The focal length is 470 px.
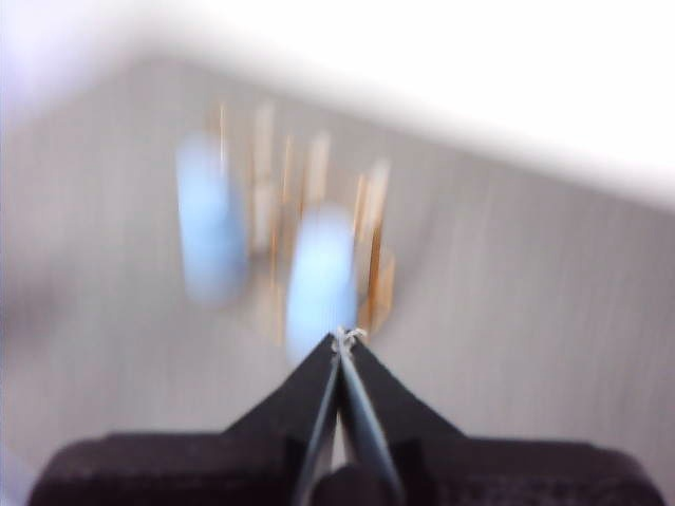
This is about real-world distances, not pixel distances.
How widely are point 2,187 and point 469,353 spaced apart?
2.274 ft

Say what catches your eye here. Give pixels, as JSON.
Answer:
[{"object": "rack", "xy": [371, 254]}]

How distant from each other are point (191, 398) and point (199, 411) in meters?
0.017

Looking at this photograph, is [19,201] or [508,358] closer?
[508,358]

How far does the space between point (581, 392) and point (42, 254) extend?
0.677 m

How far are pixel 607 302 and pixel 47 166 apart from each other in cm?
81.6

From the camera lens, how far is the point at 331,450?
113 mm

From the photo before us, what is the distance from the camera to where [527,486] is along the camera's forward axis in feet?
0.176

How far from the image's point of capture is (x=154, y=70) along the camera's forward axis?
89.0 centimetres

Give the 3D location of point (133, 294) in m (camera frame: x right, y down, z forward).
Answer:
(-0.251, 0.051, 0.593)

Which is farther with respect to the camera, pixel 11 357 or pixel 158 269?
pixel 158 269

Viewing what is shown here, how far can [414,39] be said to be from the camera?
2.659ft

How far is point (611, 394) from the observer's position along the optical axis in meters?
0.517

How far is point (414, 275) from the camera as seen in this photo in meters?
0.620

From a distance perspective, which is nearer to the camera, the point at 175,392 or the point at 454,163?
the point at 175,392

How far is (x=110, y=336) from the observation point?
0.555 meters

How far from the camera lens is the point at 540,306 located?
0.590m

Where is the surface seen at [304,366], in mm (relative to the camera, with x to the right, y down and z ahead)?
(-7, 25, 107)
